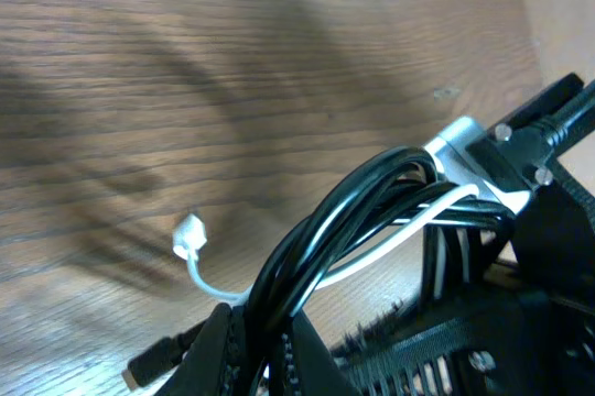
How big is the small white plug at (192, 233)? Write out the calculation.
Real span ≈ 2.3 cm
Opposite edges: (174, 252), (203, 223)
Span in pixels = √((203 - 174)² + (252 - 223)²) = 41 px
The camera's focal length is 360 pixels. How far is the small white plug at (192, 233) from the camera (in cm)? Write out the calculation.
Distance from the camera = focal length × real span / span in pixels = 360 × 2.3 / 41 = 20.2 cm
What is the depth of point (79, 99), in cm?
17.8
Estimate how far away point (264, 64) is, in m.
0.262
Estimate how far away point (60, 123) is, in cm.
17.1
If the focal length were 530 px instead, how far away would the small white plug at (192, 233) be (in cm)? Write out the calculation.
Distance from the camera = focal length × real span / span in pixels = 530 × 2.3 / 41 = 29.7 cm
